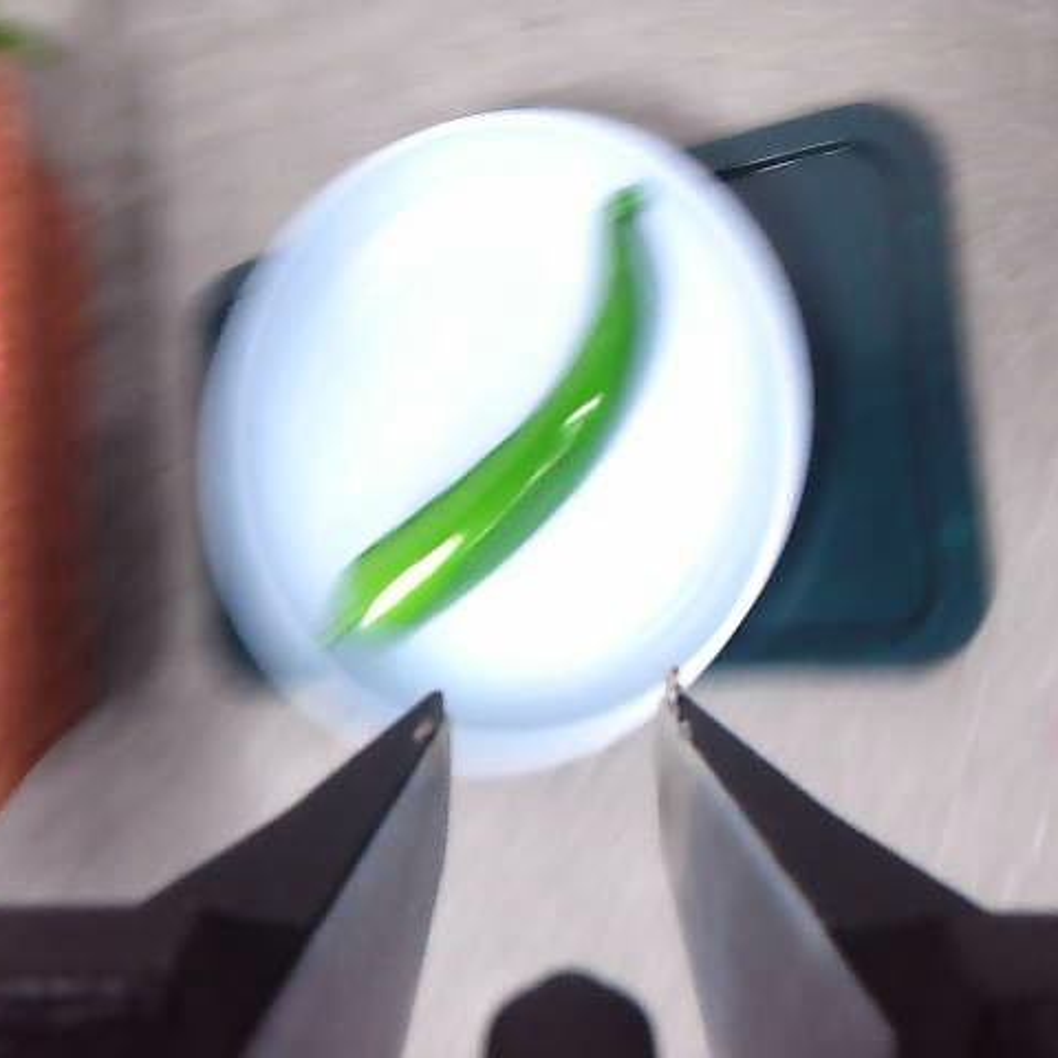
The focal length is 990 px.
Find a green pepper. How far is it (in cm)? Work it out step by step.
Pixel: (481, 519)
Edge pixels: (382, 639), (641, 275)
Size in pixels = √((641 - 382)² + (639 - 275)²) = 447 px
True size ≈ 13.9 cm
Distance = focal length · true size / size in pixels = 990 · 13.9 / 447 = 30.8 cm
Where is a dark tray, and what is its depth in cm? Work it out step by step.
Pixel: (878, 583)
Edge pixels: (825, 113), (856, 661)
Size in pixels = √((856 - 825)² + (661 - 113)²) = 549 px
True size ≈ 15.6 cm
Distance = focal length · true size / size in pixels = 990 · 15.6 / 549 = 28.1 cm
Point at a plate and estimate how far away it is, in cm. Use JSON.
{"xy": [417, 307], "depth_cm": 33.8}
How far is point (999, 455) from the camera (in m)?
0.268
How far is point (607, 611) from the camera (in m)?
0.308
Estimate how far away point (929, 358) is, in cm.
27.3
